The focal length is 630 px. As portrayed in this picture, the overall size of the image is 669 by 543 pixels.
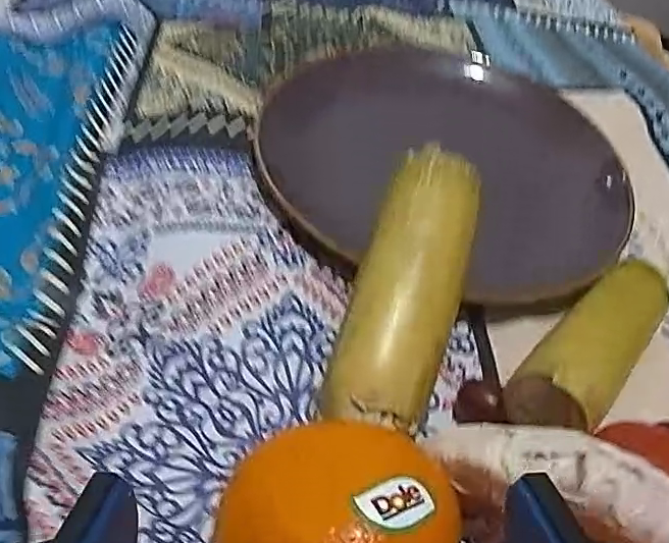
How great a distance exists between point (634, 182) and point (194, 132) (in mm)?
254

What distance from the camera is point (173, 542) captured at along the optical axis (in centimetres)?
17.3

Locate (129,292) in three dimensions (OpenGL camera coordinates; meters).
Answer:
(-0.083, -0.008, -0.245)

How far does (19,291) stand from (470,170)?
185mm

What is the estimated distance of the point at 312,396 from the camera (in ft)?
0.721

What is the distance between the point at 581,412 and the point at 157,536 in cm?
13.7

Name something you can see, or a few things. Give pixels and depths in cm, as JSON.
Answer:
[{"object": "labelled orange", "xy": [339, 536], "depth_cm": 13.5}]

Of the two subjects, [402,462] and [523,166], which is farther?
[523,166]

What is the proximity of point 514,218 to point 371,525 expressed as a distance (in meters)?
0.198

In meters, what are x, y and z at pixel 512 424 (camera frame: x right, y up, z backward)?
(0.061, -0.051, -0.204)

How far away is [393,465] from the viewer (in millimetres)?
149

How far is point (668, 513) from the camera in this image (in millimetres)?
135

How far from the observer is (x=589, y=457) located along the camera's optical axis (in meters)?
0.147

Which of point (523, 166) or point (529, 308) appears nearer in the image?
point (529, 308)

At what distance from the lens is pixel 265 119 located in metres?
0.305

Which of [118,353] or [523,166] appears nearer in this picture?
[118,353]

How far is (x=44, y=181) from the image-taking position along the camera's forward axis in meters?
0.272

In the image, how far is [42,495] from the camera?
0.516 feet
